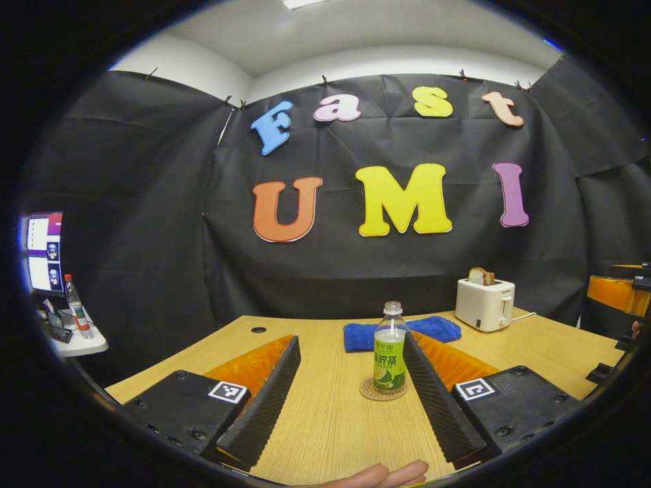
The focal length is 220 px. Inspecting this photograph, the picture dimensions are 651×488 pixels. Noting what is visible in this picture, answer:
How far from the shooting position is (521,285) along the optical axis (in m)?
0.563

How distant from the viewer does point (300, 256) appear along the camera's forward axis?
749mm

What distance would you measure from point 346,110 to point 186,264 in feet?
3.213

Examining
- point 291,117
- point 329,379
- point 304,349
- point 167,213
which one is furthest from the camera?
point 291,117

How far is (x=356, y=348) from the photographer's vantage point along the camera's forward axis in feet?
1.544

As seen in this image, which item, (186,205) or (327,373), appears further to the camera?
(186,205)

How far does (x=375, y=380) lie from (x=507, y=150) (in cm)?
93.5

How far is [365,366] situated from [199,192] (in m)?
0.952

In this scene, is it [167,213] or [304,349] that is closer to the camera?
[304,349]

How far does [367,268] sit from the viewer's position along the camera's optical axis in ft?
2.267

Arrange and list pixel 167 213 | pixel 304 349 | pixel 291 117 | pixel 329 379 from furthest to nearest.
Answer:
pixel 291 117, pixel 167 213, pixel 304 349, pixel 329 379

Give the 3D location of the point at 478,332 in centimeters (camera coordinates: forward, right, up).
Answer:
(45.2, 43.1, -29.2)

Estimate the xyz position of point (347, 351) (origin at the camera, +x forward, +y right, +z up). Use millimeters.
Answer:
(467, 48, -301)

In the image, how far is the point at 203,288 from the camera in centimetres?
78.5

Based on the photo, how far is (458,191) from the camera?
0.636 m

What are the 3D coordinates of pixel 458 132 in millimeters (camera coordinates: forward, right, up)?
(636, 519, 523)

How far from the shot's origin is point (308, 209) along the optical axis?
2.510ft

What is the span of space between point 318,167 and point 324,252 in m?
0.374

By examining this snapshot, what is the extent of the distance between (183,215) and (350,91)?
967mm

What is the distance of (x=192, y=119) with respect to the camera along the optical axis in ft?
2.361

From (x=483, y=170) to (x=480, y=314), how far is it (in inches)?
22.83

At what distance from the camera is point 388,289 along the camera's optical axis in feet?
2.238

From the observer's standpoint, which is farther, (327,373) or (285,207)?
(285,207)
